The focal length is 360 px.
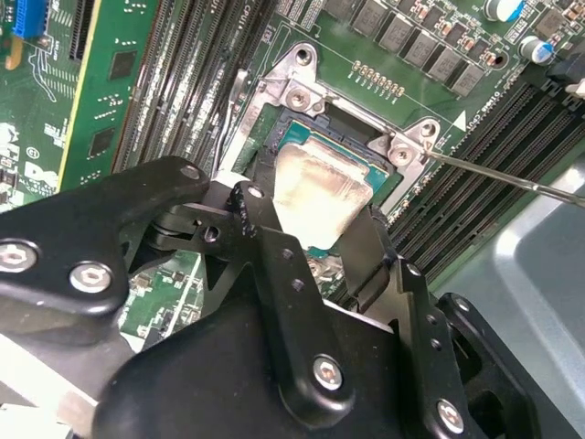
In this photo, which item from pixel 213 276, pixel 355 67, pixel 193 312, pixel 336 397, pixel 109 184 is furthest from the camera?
pixel 193 312

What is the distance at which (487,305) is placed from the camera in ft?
0.53

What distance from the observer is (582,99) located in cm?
12.1

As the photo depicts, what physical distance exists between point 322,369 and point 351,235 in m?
0.09

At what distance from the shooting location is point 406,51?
0.12 meters

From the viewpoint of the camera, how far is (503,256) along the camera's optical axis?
0.544ft

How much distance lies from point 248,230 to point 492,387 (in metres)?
0.08

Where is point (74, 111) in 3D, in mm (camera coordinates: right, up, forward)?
(-64, 32, 106)

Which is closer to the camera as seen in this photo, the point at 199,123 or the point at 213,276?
the point at 213,276

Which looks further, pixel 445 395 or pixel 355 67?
pixel 355 67

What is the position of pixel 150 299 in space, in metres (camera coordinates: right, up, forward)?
(-0.079, -0.046, 0.203)

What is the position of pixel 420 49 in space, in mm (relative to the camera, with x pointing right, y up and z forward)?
(44, 56, 121)

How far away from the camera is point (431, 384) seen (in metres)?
0.07

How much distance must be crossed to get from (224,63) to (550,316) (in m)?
0.15

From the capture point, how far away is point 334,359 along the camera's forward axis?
65 millimetres

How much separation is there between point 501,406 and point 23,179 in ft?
0.65

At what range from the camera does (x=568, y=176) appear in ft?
0.50

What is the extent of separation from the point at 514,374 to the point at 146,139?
145 millimetres

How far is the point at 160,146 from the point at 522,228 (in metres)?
0.16

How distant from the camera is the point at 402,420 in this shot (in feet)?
0.23

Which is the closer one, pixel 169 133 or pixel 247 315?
pixel 247 315

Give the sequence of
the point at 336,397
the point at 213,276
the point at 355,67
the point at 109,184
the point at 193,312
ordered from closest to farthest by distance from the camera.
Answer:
the point at 336,397
the point at 109,184
the point at 213,276
the point at 355,67
the point at 193,312

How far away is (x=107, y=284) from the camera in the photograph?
61mm
